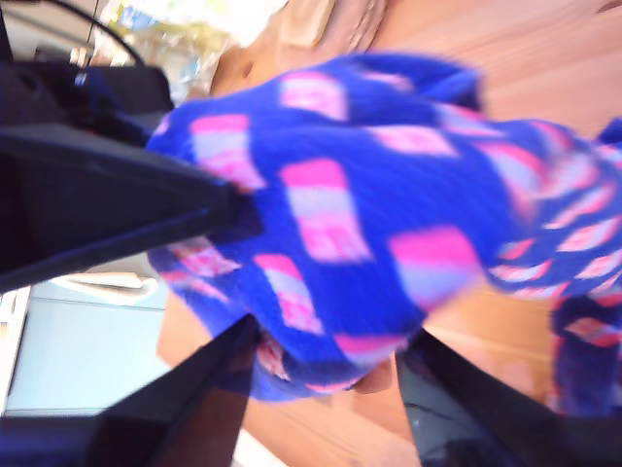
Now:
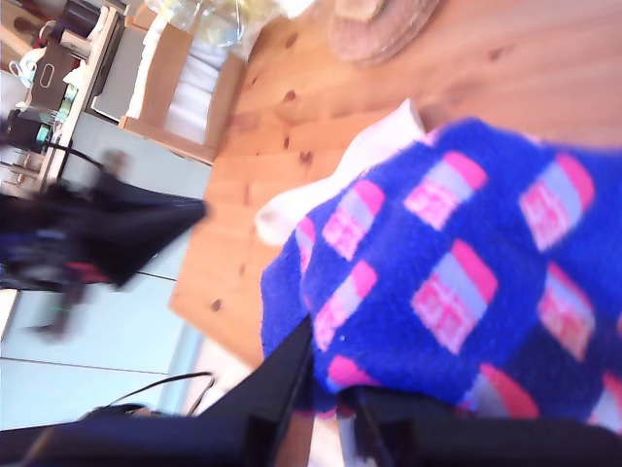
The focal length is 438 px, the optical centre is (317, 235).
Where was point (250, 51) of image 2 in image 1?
[210, 83]
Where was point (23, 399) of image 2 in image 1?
hidden
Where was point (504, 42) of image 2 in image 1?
[448, 57]
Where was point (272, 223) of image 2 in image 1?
hidden
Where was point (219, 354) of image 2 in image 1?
hidden
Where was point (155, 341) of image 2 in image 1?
hidden
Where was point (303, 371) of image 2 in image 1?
on the gripper
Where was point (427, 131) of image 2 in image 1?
hidden
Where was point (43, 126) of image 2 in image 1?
hidden
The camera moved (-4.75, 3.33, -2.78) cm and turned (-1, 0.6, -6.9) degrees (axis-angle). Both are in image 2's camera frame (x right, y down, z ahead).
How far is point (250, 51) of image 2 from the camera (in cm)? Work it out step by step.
Same point in image 1: (210, 83)
Lens distortion: small
With the camera's turn undone = (210, 83) rotated by (1, -0.6, 6.9) degrees = (224, 62)
Disparity in x = 224 - 250 = -26 px
Pixels from centre = 224 - 317 = -93 px
Depth = (focal length * move right - pixels from centre * move ahead) / disparity = (438 * (-4.75) - (-93) * (-2.78)) / (-26) = (-2080.5 - 258.54) / (-26) = -2339.04 / (-26) = 90.0 cm
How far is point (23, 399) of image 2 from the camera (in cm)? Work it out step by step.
Same point in image 1: hidden, so can't triangulate
Estimated depth ≈ 188.9 cm
